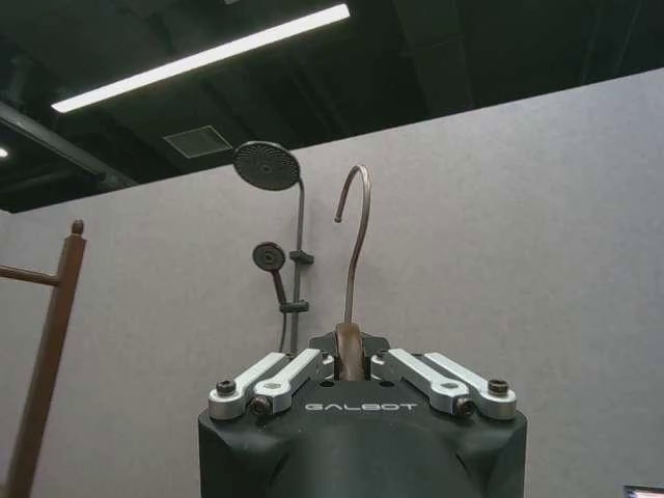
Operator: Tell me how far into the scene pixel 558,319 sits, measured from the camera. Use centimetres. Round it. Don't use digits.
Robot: Eighty-six centimetres
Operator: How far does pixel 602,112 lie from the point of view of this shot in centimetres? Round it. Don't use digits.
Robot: One hundred centimetres
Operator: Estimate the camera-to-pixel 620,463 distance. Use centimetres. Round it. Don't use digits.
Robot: Seventy-four centimetres
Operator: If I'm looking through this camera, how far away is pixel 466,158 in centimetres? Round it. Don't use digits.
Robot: One hundred eight centimetres
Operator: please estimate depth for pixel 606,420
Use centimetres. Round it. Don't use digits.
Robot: Seventy-seven centimetres
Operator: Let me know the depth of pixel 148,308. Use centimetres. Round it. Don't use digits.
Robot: One hundred twenty-four centimetres
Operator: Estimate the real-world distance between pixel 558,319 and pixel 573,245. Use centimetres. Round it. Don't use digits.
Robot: Nineteen centimetres
